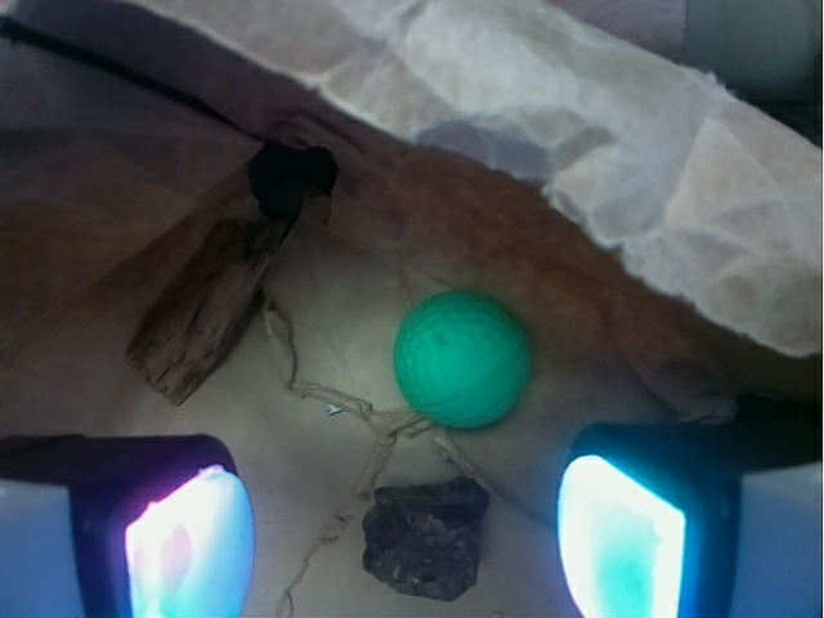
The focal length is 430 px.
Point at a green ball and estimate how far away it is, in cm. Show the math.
Position in the image: (461, 346)
Edge pixels: (404, 322), (519, 395)
Size in the image = √((519 − 404)² + (395 − 322)²) = 136 px
Physical size ≈ 4.0 cm
Depth = focal length × physical size / size in the image = 430 × 4.0 / 136 = 12.6 cm
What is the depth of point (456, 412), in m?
0.122
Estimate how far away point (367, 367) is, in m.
0.145
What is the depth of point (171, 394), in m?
0.133
